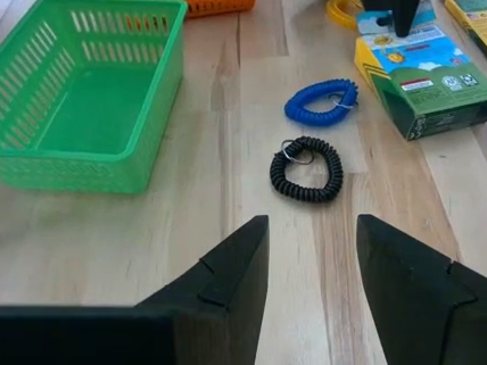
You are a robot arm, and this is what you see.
[request] Please report the distance between the lens and the box @ (439, 96). Give it in centimeters.
[reply] 26.2 cm
[request] Where does the box @ (439, 96) sit laterally compared with the fingertips in centimeters?
[reply] Right: 10.2 cm
[request] how much left or right till im lined up with the green tray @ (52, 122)
Give it in centimeters.
[reply] Left: 18.1 cm
[request] How far forward until the jaws are level with the green tray in centimeters?
[reply] 16.9 cm
